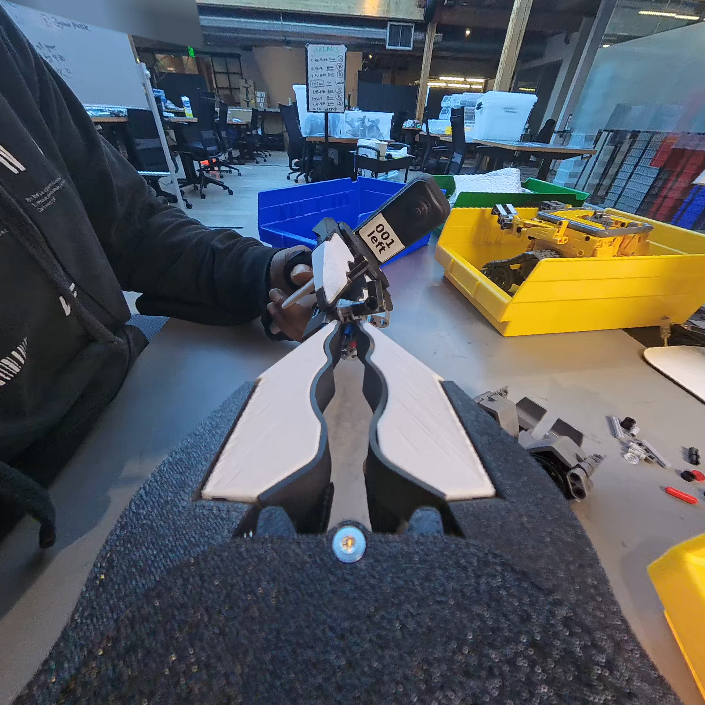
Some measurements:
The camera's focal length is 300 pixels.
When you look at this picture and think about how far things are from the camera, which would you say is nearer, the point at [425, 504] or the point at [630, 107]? point at [425, 504]
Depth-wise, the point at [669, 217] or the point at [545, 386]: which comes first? point at [545, 386]
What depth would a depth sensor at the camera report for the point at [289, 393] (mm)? 90
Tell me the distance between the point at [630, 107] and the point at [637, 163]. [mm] 720
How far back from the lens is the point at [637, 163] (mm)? 3929
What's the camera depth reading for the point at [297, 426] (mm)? 79
